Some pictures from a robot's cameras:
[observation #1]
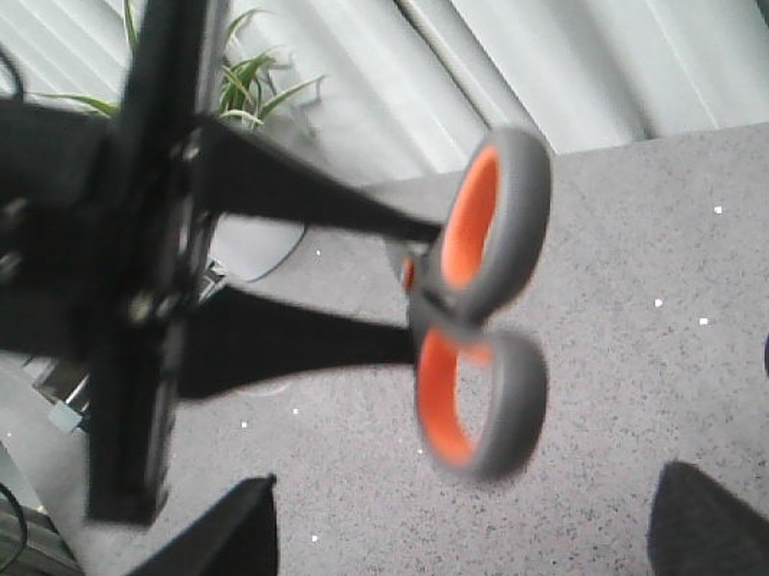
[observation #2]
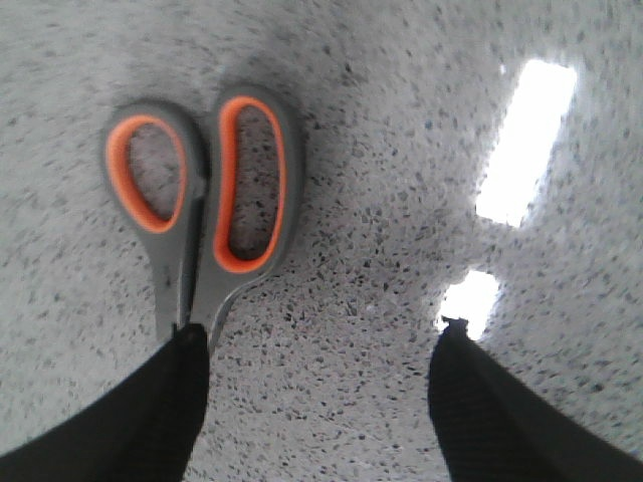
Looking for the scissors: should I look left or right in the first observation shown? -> Right.
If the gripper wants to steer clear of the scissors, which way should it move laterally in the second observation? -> Right.
